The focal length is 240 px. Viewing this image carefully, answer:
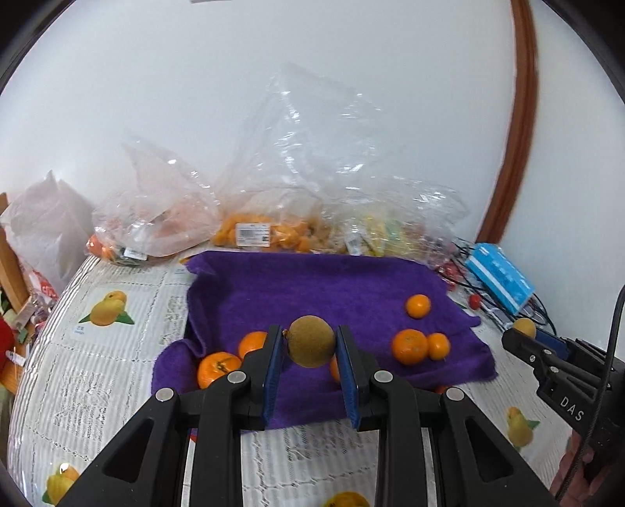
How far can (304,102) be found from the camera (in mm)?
257

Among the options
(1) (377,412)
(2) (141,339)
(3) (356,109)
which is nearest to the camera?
(1) (377,412)

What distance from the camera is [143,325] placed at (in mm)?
224

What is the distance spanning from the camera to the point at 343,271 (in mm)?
348

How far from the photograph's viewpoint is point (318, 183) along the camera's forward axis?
0.209 meters

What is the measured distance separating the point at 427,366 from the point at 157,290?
34.8 cm

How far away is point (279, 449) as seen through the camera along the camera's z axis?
0.155 meters

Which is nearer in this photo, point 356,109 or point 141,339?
point 141,339

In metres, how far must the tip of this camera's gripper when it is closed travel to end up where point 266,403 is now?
0.062

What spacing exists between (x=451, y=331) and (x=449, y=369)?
0.083m

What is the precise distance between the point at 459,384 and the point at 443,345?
58 millimetres

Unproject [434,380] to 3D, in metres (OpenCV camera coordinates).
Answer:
(0.126, 0.109, 0.197)

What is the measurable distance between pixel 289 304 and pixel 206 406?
0.767ft

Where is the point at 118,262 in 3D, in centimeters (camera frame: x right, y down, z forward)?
(-29.2, -1.3, 28.4)

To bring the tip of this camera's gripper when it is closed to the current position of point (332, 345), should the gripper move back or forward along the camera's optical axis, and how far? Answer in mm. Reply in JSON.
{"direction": "back", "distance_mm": 18}

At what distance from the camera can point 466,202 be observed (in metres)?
0.540

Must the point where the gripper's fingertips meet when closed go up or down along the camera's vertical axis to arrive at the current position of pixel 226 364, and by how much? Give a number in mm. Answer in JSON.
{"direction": "down", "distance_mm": 39}

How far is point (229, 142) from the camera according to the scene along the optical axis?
0.378 metres

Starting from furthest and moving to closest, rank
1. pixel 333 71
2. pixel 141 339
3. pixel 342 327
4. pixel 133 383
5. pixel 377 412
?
1. pixel 333 71
2. pixel 141 339
3. pixel 133 383
4. pixel 342 327
5. pixel 377 412

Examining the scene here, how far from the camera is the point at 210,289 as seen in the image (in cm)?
26.1

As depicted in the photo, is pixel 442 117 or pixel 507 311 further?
pixel 442 117

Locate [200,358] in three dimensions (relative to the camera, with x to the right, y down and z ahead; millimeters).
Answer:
(-95, 78, 188)

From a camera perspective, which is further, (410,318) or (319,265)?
(319,265)

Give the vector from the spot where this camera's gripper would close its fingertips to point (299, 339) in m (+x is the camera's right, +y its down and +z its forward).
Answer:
(-0.004, -0.002, -0.020)

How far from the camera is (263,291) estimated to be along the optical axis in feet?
0.999

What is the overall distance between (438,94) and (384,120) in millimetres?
161

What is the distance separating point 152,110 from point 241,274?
0.365m
